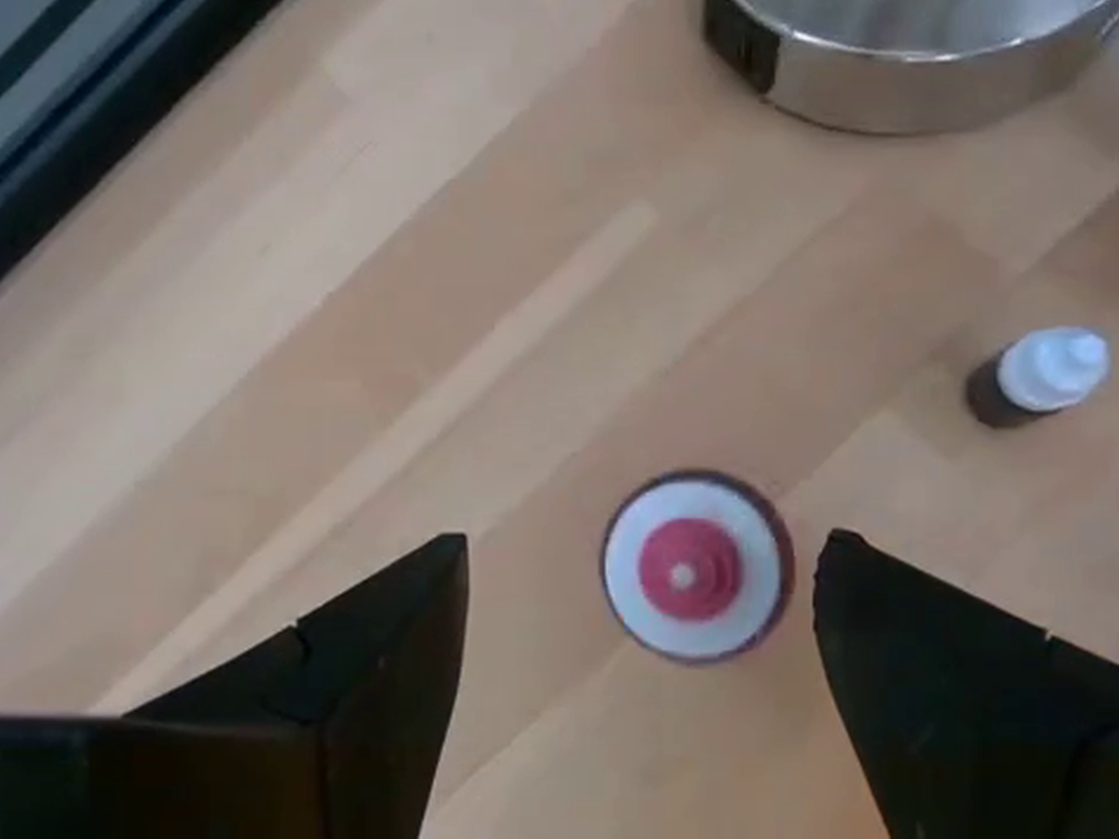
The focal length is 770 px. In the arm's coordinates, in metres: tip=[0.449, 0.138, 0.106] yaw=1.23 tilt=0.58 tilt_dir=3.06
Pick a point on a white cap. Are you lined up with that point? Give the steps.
White cap: at (1037, 380)
Going straight down, the gripper lands at: (658, 569)
Offset right in the picture ~ 0.087 m
Offset up in the picture ~ 0.039 m
Picture right, in the arm's axes = (cos(yaw), sin(yaw)) = (cos(1.23), sin(1.23)) = (0.334, 0.942)
Picture up, in the arm's axes = (-sin(yaw), cos(yaw)) = (-0.942, 0.334)
Move = offset right * picture right + offset up * picture up = 0.087 * (0.334, 0.942) + 0.039 * (-0.942, 0.334) = (-0.008, 0.095) m
Target = tip + move = (0.449, 0.138) + (-0.008, 0.095) = (0.441, 0.233) m
Distance to move = sqrt((-0.008)**2 + 0.095**2) = 0.095 m
Lined up (within 0.02 m)? 0.095 >= 0.02, so no
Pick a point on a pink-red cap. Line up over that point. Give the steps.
Pink-red cap: at (696, 569)
Going straight down, the gripper lands at: (658, 569)
Offset right in the picture ~ 0.011 m
Offset up in the picture ~ 0.000 m
Picture right, in the arm's axes = (cos(yaw), sin(yaw)) = (cos(1.23), sin(1.23)) = (0.334, 0.942)
Picture up, in the arm's axes = (-sin(yaw), cos(yaw)) = (-0.942, 0.334)
Move = offset right * picture right + offset up * picture up = 0.011 * (0.334, 0.942) + 0.000 * (-0.942, 0.334) = (0.004, 0.010) m
Target = tip + move = (0.449, 0.138) + (0.004, 0.010) = (0.453, 0.148) m
Distance to move = sqrt(0.004**2 + 0.010**2) = 0.011 m
Lined up to begin with (within 0.02 m)? 0.011 < 0.02, so yes
